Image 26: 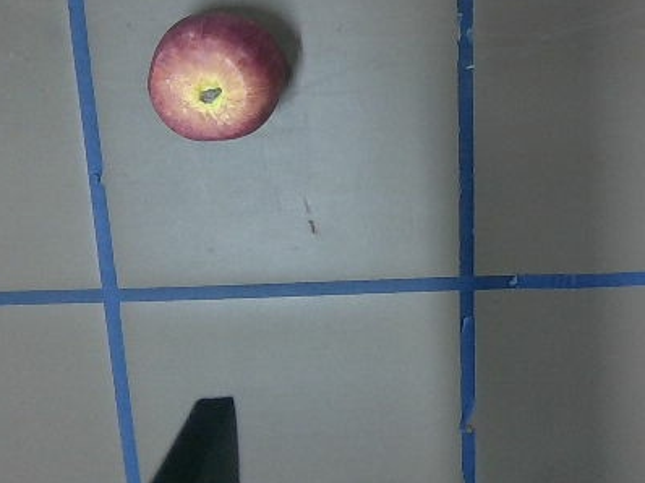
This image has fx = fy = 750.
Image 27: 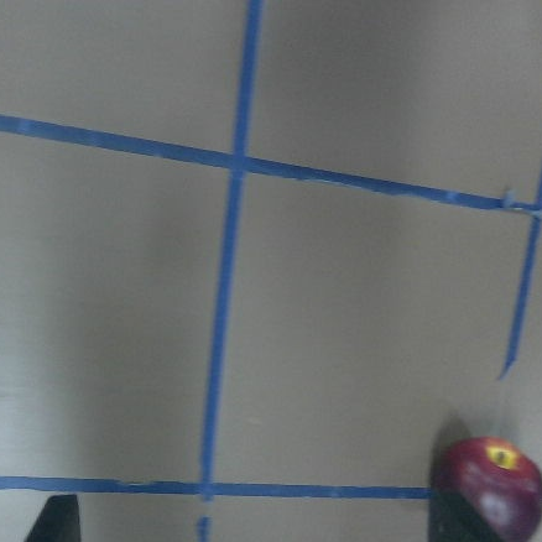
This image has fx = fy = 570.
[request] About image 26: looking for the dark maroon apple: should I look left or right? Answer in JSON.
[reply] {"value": "left"}
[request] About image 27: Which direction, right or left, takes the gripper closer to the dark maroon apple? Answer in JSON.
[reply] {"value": "right"}
